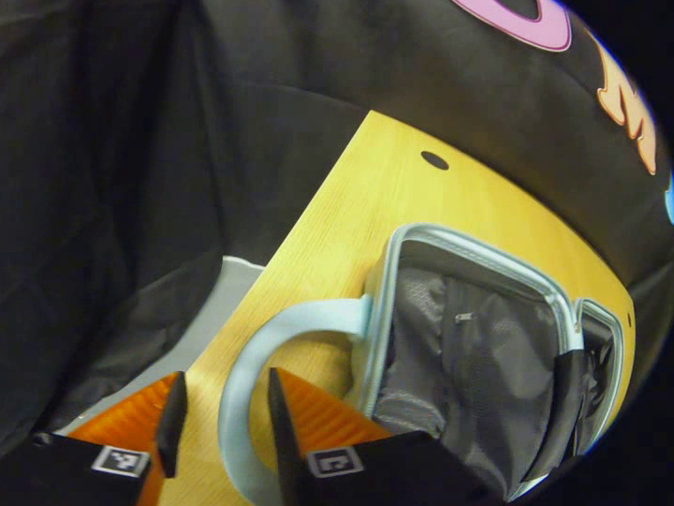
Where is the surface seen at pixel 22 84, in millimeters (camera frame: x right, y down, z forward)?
(-287, -206, 123)

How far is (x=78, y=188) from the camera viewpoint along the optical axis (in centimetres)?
27.9

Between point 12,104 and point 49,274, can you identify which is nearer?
point 12,104

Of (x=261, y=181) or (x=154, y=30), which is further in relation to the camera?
(x=261, y=181)

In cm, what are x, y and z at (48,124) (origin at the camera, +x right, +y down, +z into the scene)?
(-30.3, -17.4, 18.6)

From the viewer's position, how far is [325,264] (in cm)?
23.9

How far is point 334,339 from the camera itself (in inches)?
7.61

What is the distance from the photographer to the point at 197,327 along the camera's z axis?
2.175ft

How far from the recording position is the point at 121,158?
34.3 cm

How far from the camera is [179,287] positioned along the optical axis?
24.25 inches

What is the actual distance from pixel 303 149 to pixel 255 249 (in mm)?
351

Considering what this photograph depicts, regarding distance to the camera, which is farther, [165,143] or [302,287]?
[165,143]

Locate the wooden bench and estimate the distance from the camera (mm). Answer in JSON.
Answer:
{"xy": [373, 188], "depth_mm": 338}

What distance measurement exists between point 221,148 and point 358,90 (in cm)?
31.6

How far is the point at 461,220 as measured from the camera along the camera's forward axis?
14.34 inches

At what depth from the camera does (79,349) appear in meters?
0.374

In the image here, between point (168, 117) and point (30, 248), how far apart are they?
335mm

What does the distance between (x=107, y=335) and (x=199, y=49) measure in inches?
26.21

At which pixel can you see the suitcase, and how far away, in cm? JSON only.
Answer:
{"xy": [476, 356], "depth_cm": 19.8}
